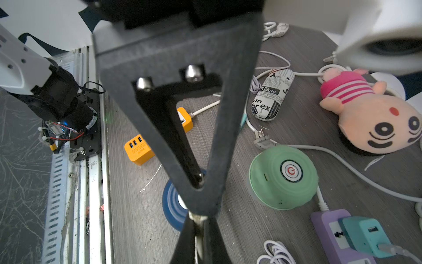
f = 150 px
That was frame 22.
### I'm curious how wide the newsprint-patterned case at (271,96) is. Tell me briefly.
Somewhere near 2.3 inches.

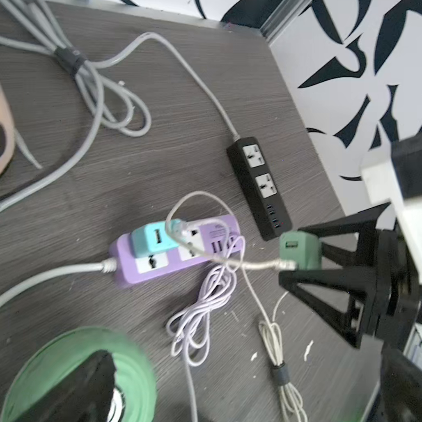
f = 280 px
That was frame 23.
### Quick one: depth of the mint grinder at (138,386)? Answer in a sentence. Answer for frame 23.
That's 7.0 inches.

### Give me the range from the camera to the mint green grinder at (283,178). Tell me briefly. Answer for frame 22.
Estimated at 7.7 inches.

